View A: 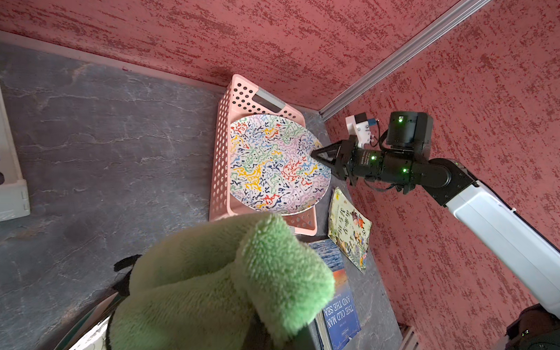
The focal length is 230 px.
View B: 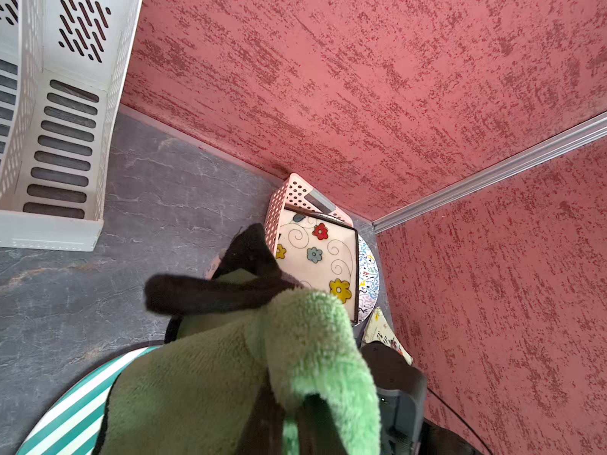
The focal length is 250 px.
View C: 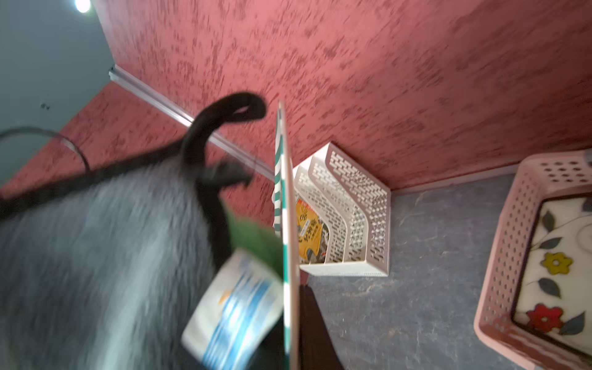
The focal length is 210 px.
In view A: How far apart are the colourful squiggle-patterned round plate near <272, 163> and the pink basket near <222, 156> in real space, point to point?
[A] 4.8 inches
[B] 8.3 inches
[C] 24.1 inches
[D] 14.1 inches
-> [A]
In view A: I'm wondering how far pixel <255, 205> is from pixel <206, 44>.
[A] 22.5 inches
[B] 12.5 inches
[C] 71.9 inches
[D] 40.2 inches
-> [B]
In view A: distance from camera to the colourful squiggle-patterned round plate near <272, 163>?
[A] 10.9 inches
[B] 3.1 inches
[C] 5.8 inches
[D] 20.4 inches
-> [D]
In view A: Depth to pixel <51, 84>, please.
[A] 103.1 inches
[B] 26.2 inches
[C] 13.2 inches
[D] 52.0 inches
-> [C]
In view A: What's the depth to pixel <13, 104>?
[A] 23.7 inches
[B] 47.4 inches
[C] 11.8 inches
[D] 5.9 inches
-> [C]
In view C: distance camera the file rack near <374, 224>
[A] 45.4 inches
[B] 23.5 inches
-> [B]
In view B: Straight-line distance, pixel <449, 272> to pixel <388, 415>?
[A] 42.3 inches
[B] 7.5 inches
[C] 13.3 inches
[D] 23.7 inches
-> [D]
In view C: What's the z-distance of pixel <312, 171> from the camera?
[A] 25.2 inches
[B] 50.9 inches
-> [A]
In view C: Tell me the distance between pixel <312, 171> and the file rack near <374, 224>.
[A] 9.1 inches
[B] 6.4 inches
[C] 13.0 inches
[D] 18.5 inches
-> [A]
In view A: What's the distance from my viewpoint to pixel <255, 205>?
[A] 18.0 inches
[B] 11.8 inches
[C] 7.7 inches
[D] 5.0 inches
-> [A]
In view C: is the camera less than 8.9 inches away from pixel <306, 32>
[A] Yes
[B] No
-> [B]
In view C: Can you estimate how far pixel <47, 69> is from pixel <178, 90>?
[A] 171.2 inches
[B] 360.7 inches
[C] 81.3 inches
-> [C]
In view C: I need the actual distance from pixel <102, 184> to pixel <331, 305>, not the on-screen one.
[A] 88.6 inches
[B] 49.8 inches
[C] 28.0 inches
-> [C]
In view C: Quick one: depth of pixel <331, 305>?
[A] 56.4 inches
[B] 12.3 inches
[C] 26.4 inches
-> [C]
